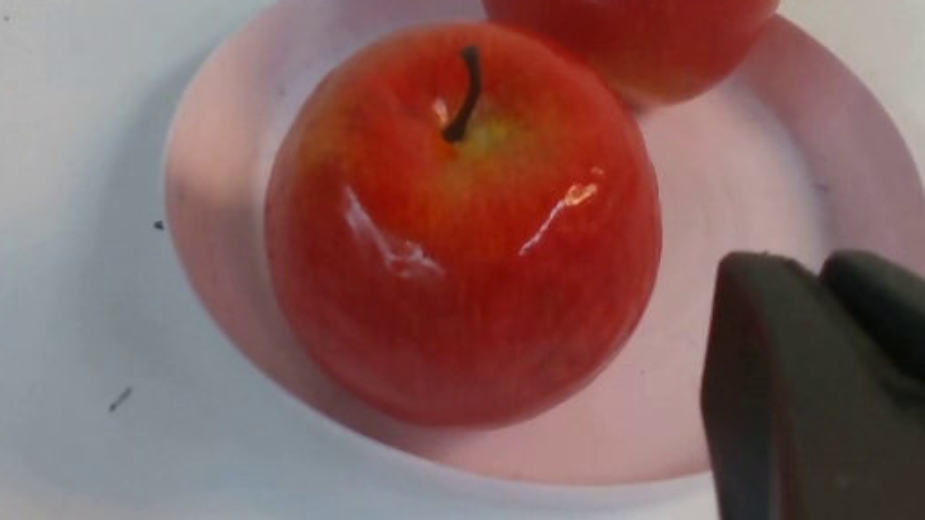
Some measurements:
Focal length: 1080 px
- sensor-to-pink plate @ column 785, row 161 distance: 290 mm
- the apple @ column 461, row 206 width across: 76 mm
- depth reading for the apple @ column 461, row 206: 189 mm
- real distance the apple @ column 461, row 206 to the pink plate @ column 785, row 161: 137 mm
